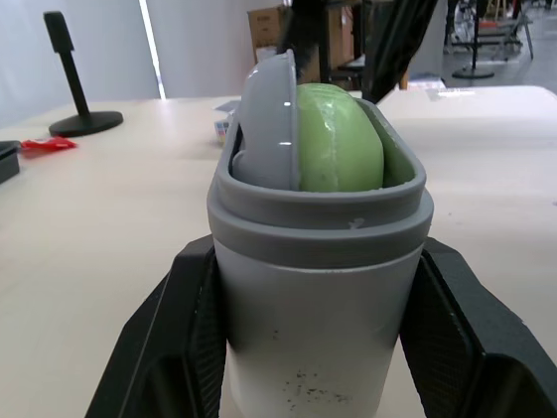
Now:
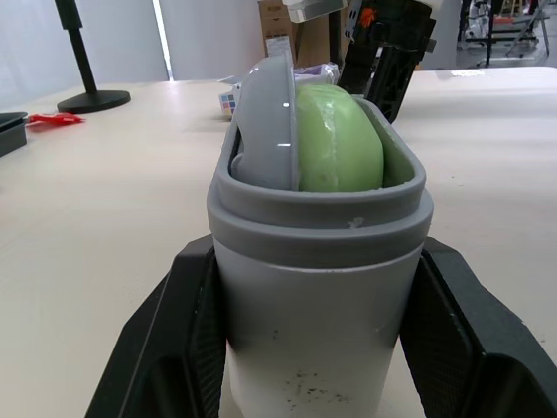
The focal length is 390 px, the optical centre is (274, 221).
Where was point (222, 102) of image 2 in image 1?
[218, 129]
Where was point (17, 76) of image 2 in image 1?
[7, 97]
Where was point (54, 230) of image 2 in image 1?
[54, 275]
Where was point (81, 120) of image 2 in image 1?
[75, 145]
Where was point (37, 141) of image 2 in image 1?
[30, 169]
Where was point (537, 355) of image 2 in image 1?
on the gripper
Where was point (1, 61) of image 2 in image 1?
out of view
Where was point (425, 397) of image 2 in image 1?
on the gripper
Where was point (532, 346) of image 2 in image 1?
on the gripper
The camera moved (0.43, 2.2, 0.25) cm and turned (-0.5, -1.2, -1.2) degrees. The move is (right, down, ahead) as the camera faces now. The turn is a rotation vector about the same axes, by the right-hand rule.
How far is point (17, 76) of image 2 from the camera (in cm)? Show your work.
Same point in image 1: (7, 97)
Lens distortion: too large to triangulate
Depth by eye ≈ 63.8 cm
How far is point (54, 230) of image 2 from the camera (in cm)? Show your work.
Same point in image 1: (54, 275)
Lens distortion: small
Corrected for the turn = (54, 275) rotated by (0.5, 1.2, 1.2) degrees = (64, 266)
Parallax in y = 266 - 230 = 36 px
Pixels from centre = 266 - 221 = 45 px
Depth = (focal length * move down - pixels from centre * move ahead) / parallax = (390 * 2.2 - 45 * 0.25) / 36 = (858 - 11.25) / 36 = 846.75 / 36 = 23.5 cm
